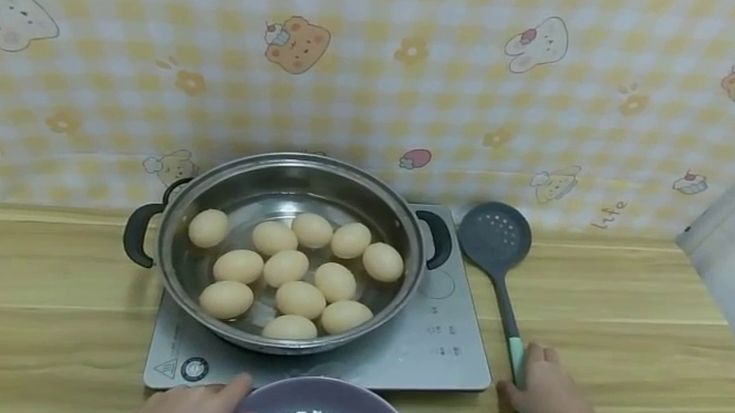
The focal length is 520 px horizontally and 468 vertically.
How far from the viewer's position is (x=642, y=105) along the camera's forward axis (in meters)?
0.62

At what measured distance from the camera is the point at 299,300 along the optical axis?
20.29 inches

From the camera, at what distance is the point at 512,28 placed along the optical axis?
1.722ft

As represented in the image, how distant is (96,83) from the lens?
1.753ft

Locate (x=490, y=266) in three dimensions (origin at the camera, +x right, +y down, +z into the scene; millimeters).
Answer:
(163, 88, 690)

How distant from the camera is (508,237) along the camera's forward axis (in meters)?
0.71

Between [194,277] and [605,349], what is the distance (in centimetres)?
48.5

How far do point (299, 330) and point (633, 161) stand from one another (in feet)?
1.64

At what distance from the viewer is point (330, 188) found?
62.4 cm

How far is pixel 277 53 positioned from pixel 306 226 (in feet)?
0.67

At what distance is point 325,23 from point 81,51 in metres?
0.24

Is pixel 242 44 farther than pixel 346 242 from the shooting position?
No

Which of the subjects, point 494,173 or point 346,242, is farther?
point 494,173

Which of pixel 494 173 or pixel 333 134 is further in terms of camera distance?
pixel 494 173

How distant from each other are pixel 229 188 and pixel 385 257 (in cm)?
20.1

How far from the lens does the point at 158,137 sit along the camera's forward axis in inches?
23.78

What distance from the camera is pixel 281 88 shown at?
1.821 ft

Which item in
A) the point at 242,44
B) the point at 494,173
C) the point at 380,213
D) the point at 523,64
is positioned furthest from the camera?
the point at 494,173

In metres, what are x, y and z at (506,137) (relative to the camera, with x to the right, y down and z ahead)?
(0.173, -0.096, 0.649)

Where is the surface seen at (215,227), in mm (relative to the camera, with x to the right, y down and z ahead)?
(-169, 26, 569)

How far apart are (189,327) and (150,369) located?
0.06 meters

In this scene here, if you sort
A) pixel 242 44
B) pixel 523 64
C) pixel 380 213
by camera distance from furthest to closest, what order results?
pixel 380 213, pixel 523 64, pixel 242 44

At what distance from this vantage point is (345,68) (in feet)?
1.77
